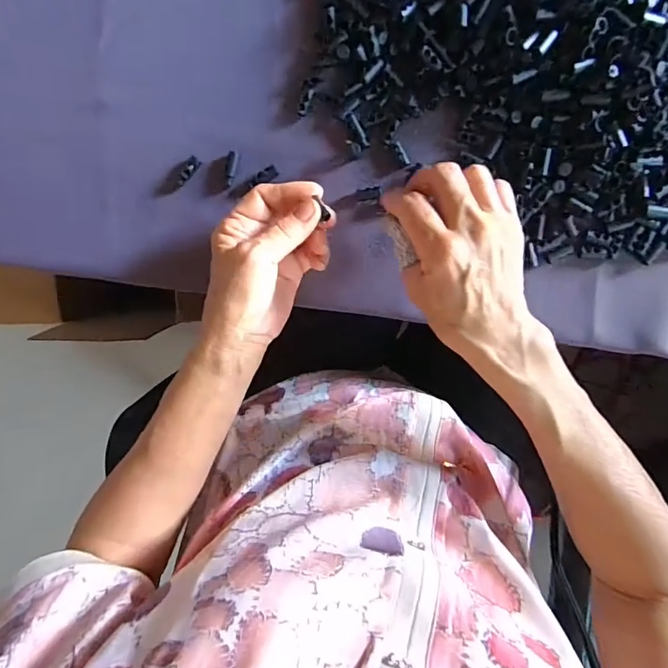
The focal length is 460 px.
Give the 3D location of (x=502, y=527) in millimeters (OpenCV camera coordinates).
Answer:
(125, 144, 343)

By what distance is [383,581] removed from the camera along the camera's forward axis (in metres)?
0.25

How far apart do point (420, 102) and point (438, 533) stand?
11.63 inches

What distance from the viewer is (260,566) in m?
0.25

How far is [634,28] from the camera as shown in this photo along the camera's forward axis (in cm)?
28.1

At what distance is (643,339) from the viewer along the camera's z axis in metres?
0.36

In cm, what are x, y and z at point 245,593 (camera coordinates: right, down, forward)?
(-4.3, 12.8, 22.8)

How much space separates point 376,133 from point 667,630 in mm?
370

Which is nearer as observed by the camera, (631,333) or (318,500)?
(318,500)

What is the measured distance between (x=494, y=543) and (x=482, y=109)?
0.29 m

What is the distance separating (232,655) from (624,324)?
340mm

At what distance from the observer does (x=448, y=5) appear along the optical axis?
29.6cm

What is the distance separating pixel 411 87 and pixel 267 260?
0.16 m

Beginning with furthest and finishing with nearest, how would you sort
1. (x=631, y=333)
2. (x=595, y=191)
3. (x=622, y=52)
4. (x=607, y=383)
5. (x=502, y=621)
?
(x=607, y=383) → (x=631, y=333) → (x=595, y=191) → (x=622, y=52) → (x=502, y=621)

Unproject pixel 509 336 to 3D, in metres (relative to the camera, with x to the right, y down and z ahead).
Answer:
(0.106, 0.002, 0.280)

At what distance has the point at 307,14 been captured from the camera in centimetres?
32.3

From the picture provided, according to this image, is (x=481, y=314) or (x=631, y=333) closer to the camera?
(x=481, y=314)

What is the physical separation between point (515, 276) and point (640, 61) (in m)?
0.15

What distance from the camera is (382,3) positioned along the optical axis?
0.30 meters

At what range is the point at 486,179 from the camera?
0.923 ft

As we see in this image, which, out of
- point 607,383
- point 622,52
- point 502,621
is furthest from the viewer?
point 607,383

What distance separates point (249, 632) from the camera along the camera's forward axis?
0.21m

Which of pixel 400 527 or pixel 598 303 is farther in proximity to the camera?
pixel 598 303
